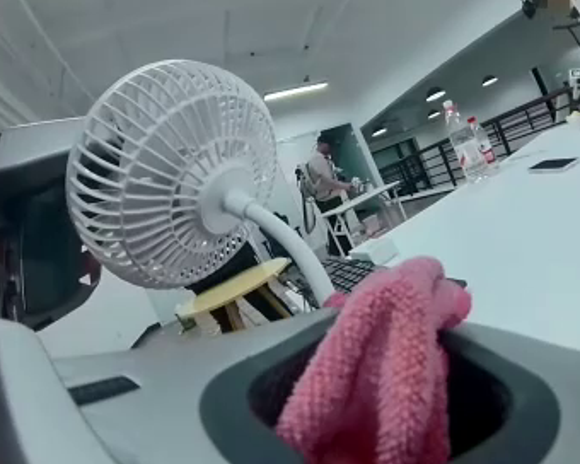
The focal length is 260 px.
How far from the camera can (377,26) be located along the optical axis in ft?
11.135

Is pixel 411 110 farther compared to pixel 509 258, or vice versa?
pixel 411 110

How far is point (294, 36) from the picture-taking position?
3.527m

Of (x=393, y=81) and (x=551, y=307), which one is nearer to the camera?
(x=551, y=307)

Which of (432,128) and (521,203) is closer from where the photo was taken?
(521,203)

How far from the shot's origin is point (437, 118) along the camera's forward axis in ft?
14.809

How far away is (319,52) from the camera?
13.318 ft

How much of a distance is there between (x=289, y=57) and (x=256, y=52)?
2.261 ft

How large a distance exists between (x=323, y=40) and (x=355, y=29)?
0.615 metres

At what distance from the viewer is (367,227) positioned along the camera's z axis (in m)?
3.887

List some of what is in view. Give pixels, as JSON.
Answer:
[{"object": "cloth", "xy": [369, 430]}, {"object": "fan", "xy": [173, 174]}]

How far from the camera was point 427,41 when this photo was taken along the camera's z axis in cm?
275.7

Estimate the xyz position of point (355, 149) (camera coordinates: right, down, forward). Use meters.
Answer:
(1.302, -1.708, 5.020)

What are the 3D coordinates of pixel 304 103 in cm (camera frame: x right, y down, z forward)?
(18.1, -264.1, 497.8)

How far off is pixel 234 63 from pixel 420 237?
14.986 feet

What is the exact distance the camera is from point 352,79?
4.721 metres

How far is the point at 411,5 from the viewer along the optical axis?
2.612 m

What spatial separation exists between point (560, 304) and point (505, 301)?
5.3cm
